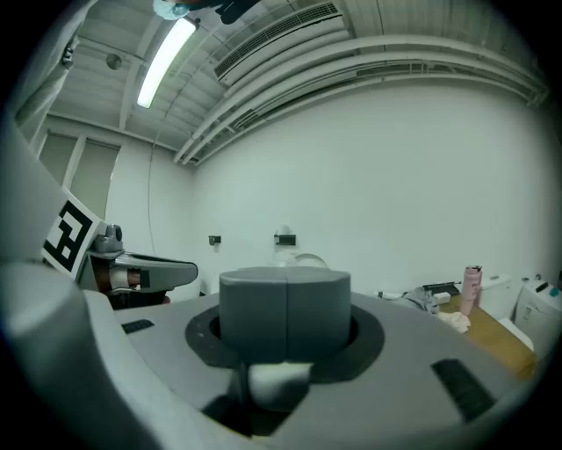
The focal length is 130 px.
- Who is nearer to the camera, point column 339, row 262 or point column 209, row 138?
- Point column 339, row 262
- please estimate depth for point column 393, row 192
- 0.78 metres
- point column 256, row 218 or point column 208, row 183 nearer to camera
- Point column 256, row 218
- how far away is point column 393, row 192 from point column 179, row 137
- 3.28 metres
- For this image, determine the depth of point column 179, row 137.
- 1.89 metres
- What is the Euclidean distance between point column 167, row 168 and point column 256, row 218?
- 2.46 metres
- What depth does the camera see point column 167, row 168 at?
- 2.12 metres
